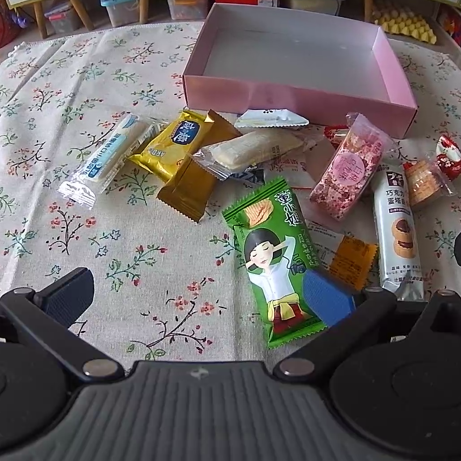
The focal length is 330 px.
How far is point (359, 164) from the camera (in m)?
0.246
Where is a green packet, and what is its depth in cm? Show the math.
Location: (266, 220)
Opposite edges: (246, 272), (314, 249)
Size in pixels = √((314 - 246)² + (272 - 249)²) = 72 px
Real size ≈ 4.8 cm
Depth = focal length × real size / size in pixels = 330 × 4.8 / 72 = 22.0 cm
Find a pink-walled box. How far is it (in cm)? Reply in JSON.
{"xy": [321, 66], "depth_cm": 39.1}
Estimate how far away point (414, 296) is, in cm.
21.0
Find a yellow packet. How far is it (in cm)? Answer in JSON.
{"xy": [161, 157], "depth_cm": 29.0}
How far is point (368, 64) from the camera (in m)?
0.394
